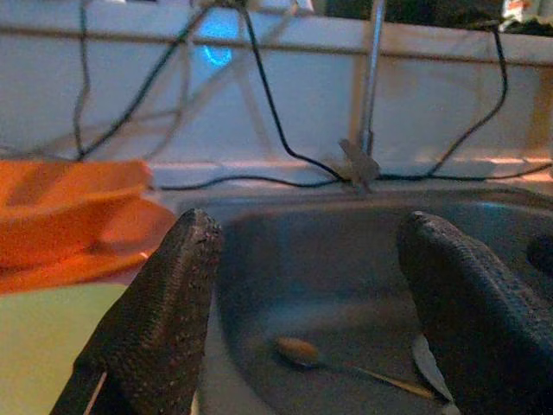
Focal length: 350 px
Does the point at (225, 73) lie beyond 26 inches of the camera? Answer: no
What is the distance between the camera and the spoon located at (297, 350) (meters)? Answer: Roughly 0.458 meters from the viewpoint.
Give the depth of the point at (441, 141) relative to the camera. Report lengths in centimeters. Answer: 61.0 centimeters or so.
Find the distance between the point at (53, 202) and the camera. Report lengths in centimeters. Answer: The camera is 35.6 centimeters from the point at (53, 202).
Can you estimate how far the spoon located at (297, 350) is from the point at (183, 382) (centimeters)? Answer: ~42.2 centimeters
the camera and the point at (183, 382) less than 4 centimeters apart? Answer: no
